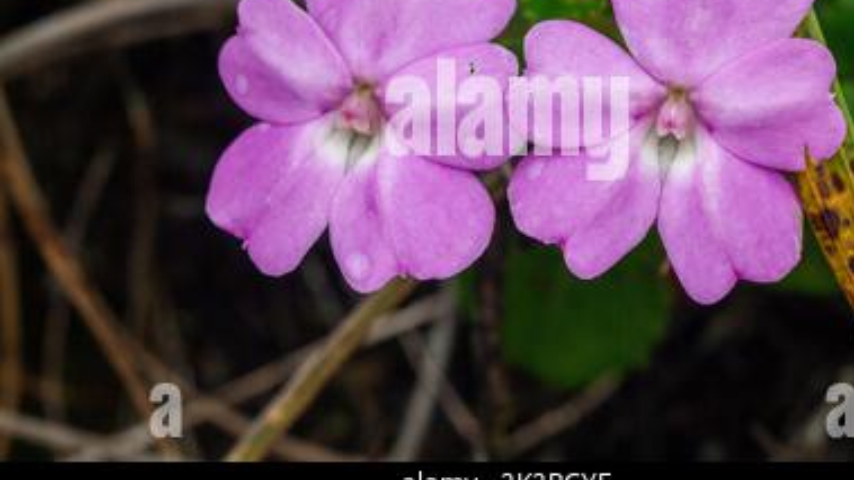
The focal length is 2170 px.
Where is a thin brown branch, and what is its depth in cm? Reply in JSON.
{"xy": [316, 372], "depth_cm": 30.7}
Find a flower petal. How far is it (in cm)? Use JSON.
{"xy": [402, 3], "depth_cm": 26.0}
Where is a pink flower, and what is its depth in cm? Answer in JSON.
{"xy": [690, 113], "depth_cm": 26.5}
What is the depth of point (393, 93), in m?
0.27
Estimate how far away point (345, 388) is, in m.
0.38
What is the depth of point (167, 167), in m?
0.40
